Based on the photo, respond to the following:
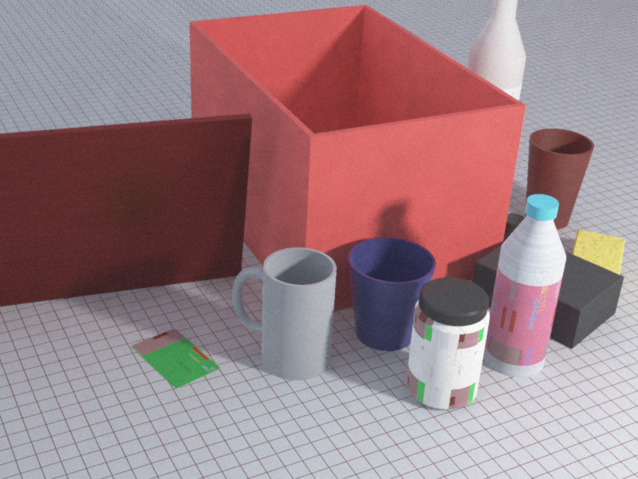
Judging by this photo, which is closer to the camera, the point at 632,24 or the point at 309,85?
the point at 309,85

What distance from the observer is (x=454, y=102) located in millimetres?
1176

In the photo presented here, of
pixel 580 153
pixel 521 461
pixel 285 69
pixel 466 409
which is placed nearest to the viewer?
pixel 521 461

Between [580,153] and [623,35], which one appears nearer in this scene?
[580,153]

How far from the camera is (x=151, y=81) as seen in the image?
1.650m

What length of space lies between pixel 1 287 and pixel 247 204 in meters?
0.302

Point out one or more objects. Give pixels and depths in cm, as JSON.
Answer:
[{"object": "jar", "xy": [447, 342], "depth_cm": 89.9}, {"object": "bottle", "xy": [525, 292], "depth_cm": 94.4}]

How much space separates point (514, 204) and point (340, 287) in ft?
1.207

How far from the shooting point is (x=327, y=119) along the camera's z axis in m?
1.406

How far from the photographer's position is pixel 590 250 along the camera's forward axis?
1.156 m

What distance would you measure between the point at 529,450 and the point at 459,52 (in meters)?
1.107

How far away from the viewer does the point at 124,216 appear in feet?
3.369

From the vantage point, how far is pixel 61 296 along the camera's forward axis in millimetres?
1075

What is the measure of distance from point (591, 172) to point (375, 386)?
62.0 cm

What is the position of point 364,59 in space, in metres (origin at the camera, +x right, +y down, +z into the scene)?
(0.065, -0.256, 1.370)

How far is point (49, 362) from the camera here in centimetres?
98.2

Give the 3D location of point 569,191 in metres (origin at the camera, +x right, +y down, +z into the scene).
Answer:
(0.321, -0.062, 1.235)

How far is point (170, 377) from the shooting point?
3.179 feet
